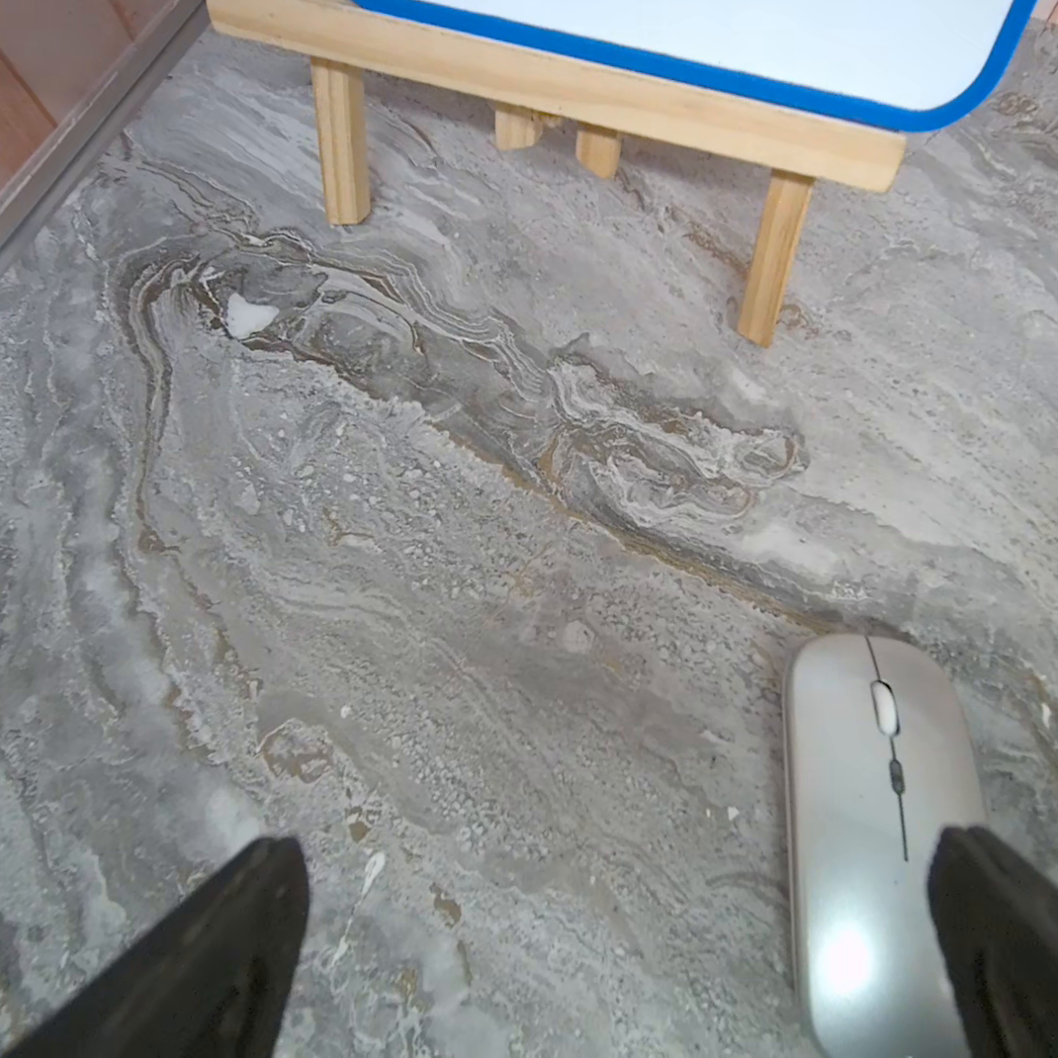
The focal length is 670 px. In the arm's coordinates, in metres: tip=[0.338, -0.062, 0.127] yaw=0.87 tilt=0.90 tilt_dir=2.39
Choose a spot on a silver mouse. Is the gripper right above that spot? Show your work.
Silver mouse: at (880, 798)
Spot straight below the gripper: (596, 829)
Offset right in the picture ~ 0.078 m
Offset up in the picture ~ 0.007 m
Picture right, in the arm's axes = (cos(yaw), sin(yaw)) = (cos(0.87), sin(0.87)) = (0.645, 0.764)
Picture up, in the arm's axes = (-sin(yaw), cos(yaw)) = (-0.764, 0.645)
Move = offset right * picture right + offset up * picture up = 0.078 * (0.645, 0.764) + 0.007 * (-0.764, 0.645) = (0.045, 0.064) m
Goal = tip + move = (0.338, -0.062) + (0.045, 0.064) = (0.383, 0.002) m
Distance to move = sqrt(0.045**2 + 0.064**2) = 0.078 m
Lined up (within 0.02 m)? 0.078 >= 0.02, so no
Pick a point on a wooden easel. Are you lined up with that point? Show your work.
Wooden easel: at (559, 91)
Spot straight below the gripper: (596, 829)
Offset right in the picture ~ -0.017 m
Offset up in the picture ~ 0.191 m
Picture right, in the arm's axes = (cos(yaw), sin(yaw)) = (cos(0.87), sin(0.87)) = (0.645, 0.764)
Picture up, in the arm's axes = (-sin(yaw), cos(yaw)) = (-0.764, 0.645)
Move = offset right * picture right + offset up * picture up = -0.017 * (0.645, 0.764) + 0.191 * (-0.764, 0.645) = (-0.157, 0.110) m
Goal = tip + move = (0.338, -0.062) + (-0.157, 0.110) = (0.181, 0.048) m
Distance to move = sqrt((-0.157)**2 + 0.110**2) = 0.192 m
Lined up (within 0.02 m)? 0.192 >= 0.02, so no
